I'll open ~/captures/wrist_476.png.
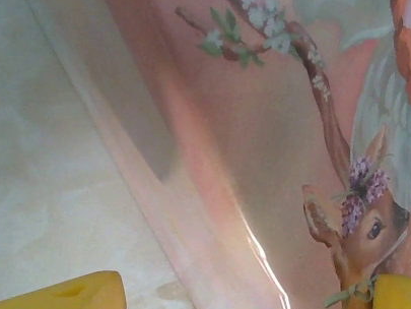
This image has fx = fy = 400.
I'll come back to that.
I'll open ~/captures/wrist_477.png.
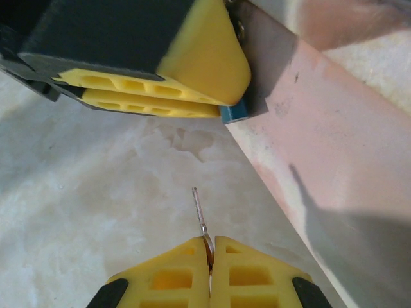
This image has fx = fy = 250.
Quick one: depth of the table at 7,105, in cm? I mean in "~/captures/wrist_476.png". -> 12.9 cm
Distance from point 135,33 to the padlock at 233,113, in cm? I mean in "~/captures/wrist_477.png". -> 4.9 cm
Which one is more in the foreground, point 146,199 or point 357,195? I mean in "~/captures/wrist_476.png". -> point 357,195
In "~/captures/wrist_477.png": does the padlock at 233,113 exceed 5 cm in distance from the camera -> yes
